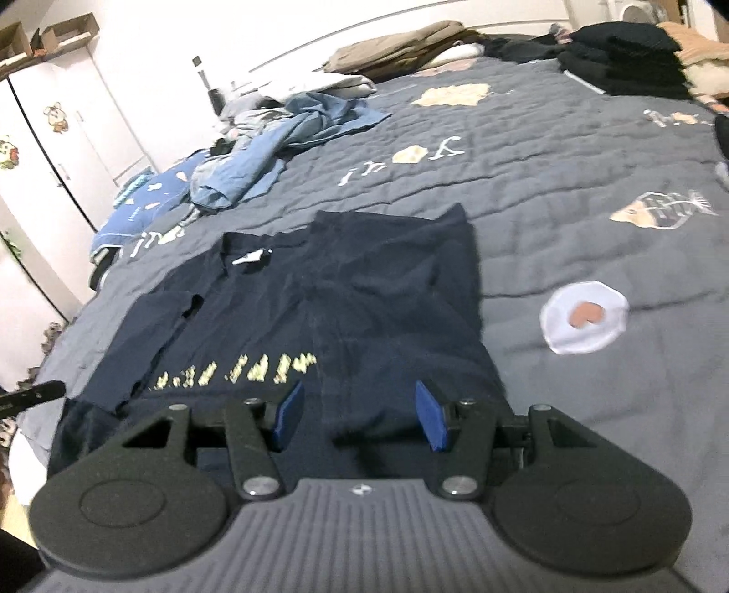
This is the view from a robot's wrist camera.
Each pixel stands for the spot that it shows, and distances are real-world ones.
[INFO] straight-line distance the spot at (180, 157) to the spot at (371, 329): 245.4 cm
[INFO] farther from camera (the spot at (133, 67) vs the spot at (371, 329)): the spot at (133, 67)
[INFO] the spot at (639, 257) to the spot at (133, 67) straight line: 271.1 cm
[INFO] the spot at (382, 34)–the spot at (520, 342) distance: 170.0 cm
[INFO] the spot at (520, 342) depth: 20.8 cm
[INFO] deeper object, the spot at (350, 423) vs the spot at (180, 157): the spot at (180, 157)
